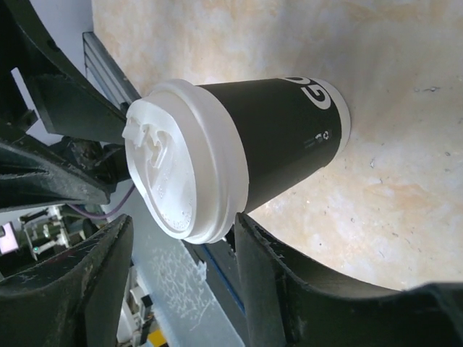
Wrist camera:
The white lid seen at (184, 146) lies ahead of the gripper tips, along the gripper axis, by 1.5 cm.
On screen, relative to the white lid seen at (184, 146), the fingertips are lower.
